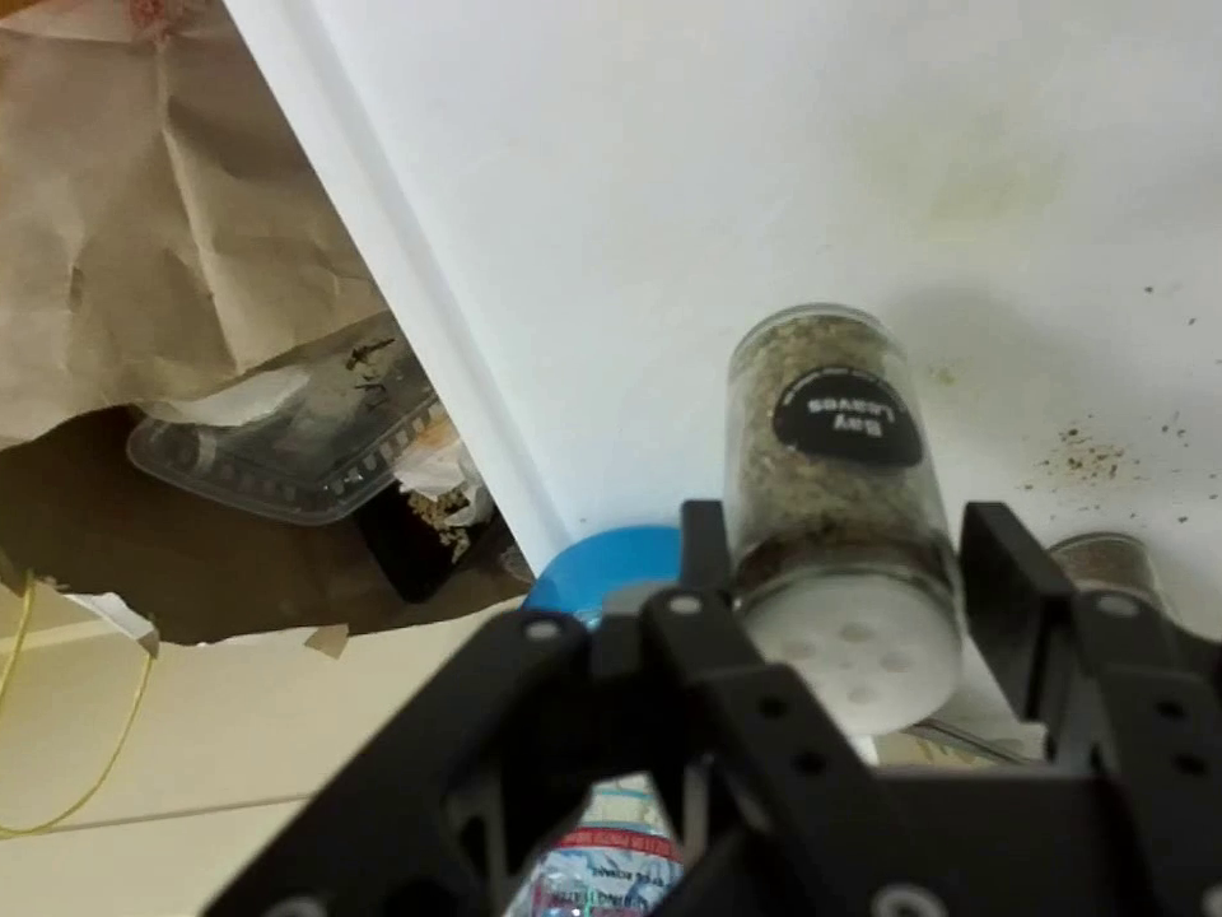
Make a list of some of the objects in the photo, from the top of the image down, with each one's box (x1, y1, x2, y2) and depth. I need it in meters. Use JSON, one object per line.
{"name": "clear plastic container", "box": [726, 306, 953, 601], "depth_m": 0.178}
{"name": "clear plastic container", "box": [127, 313, 444, 526], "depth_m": 0.634}
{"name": "blue plastic lid", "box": [523, 526, 681, 628], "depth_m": 0.342}

